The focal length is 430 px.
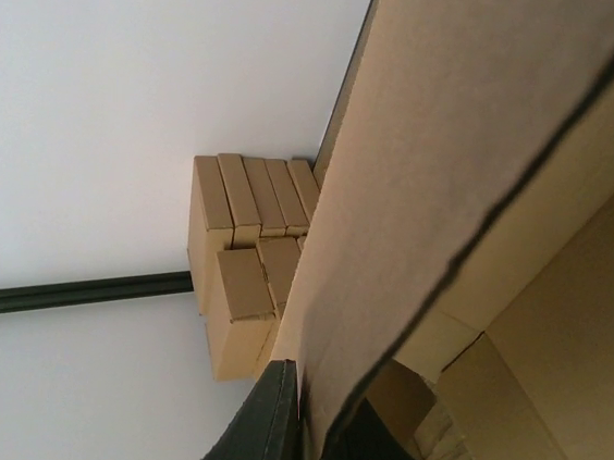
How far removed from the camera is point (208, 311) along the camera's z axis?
59.9 cm

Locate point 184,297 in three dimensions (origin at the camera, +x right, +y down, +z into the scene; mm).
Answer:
(-220, 121, 763)

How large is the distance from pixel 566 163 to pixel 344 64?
35.4cm

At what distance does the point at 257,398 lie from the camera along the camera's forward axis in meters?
0.072

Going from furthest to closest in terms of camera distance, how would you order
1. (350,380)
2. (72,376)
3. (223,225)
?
(72,376)
(223,225)
(350,380)

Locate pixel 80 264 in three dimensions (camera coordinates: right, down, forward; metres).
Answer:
(-0.367, 0.056, 0.682)

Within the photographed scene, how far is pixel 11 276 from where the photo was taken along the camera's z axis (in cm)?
65.6

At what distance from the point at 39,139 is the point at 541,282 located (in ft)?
1.752

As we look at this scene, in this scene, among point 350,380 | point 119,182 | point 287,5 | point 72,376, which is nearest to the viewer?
point 350,380

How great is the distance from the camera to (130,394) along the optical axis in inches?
25.26

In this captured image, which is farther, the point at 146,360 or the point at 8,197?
the point at 146,360

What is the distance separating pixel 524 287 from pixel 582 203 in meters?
0.076

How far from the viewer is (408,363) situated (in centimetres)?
35.2

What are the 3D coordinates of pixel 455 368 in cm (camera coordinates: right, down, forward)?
(12.4, 11.5, 35.5)

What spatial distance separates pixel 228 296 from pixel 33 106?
0.984 feet

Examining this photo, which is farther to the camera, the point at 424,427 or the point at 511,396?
the point at 424,427

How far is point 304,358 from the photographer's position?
93mm

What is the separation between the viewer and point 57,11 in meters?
0.397

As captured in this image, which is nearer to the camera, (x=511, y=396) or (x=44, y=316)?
(x=511, y=396)

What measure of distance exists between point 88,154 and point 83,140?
0.022 meters

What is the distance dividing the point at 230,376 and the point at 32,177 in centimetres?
36.4

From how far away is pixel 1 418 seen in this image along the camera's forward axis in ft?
1.904

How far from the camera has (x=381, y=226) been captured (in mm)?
76
